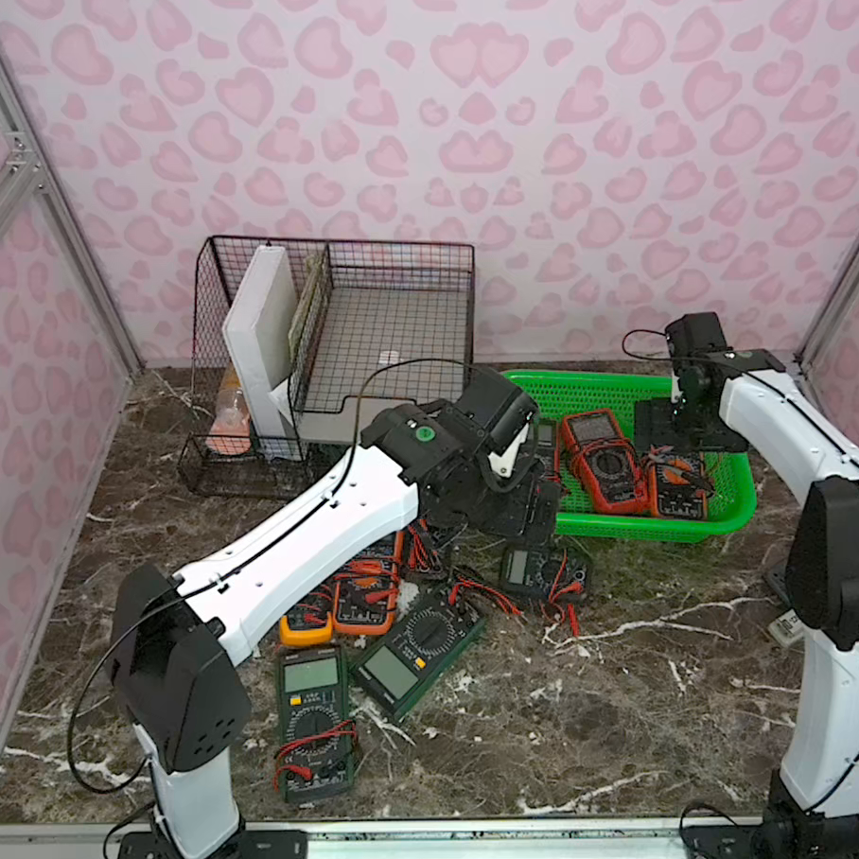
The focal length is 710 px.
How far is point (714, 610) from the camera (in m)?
0.941
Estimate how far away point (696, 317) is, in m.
0.822
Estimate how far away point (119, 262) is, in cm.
111.1
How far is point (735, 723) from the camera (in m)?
0.846
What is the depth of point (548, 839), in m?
0.778
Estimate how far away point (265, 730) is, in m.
0.845
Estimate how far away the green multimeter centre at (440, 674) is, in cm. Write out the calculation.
Physical span ≈ 15.6 cm
Endpoints: (397, 723), (483, 625)
Span in the image = √((483 − 397)² + (723 − 625)²) = 130 px
Distance from the camera = focal length × physical span ÷ span in the image = 710 × 15.6 ÷ 130 = 85.2 cm
